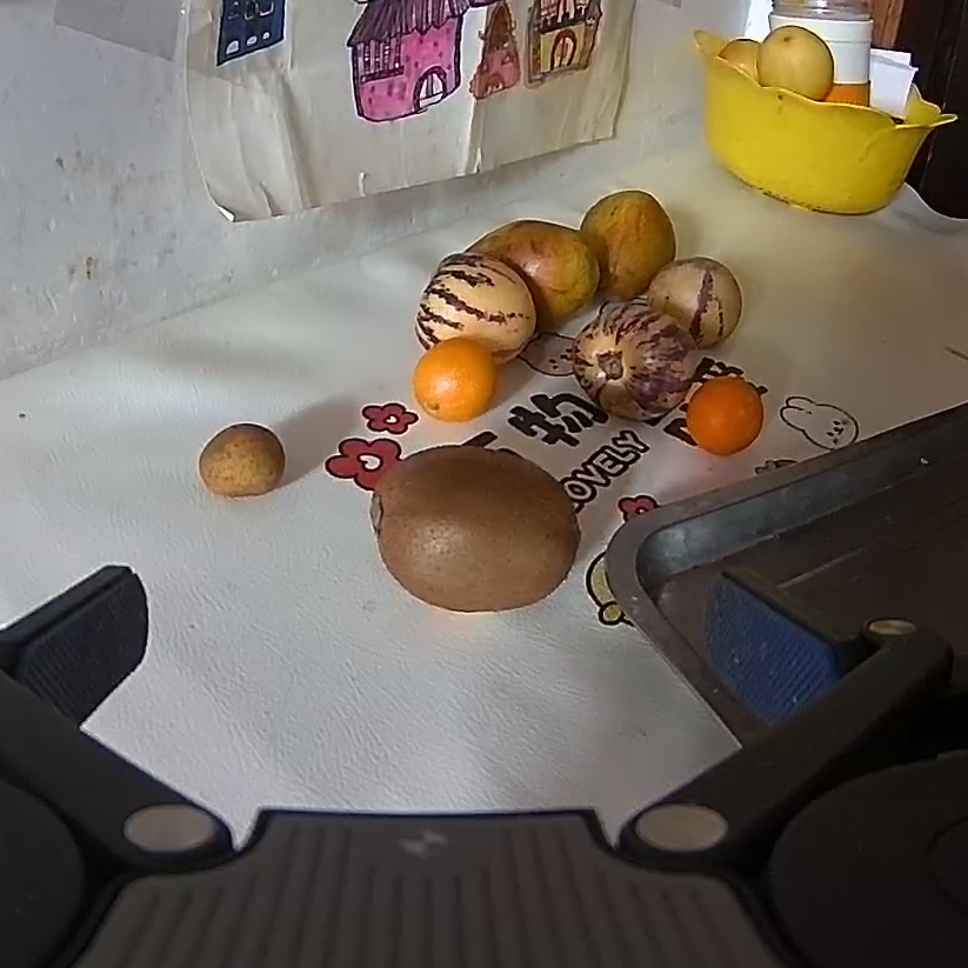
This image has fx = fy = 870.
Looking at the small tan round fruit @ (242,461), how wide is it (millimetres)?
31 mm

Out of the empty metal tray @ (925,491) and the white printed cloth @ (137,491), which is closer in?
the white printed cloth

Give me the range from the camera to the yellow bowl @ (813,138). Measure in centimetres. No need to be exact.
56 cm

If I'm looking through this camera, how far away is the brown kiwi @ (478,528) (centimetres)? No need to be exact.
25 cm

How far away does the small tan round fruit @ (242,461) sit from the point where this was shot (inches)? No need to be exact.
12 in

